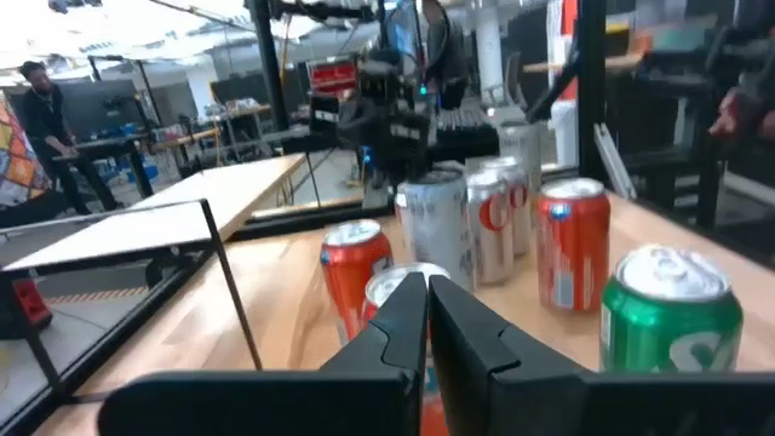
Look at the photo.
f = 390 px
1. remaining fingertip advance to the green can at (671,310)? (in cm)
~7 centimetres
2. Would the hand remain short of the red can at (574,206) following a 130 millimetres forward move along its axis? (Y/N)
Y
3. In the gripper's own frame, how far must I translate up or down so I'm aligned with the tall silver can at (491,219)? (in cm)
9 centimetres down
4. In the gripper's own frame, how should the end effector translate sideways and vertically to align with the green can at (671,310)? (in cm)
13 centimetres right and 5 centimetres down
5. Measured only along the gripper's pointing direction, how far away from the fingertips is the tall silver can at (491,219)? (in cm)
~31 centimetres
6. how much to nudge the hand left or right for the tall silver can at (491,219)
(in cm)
10 centimetres right
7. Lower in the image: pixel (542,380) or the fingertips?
pixel (542,380)
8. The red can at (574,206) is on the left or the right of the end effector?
right
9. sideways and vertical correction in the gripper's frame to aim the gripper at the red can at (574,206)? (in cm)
15 centimetres right and 5 centimetres down
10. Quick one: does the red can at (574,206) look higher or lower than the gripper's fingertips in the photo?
higher
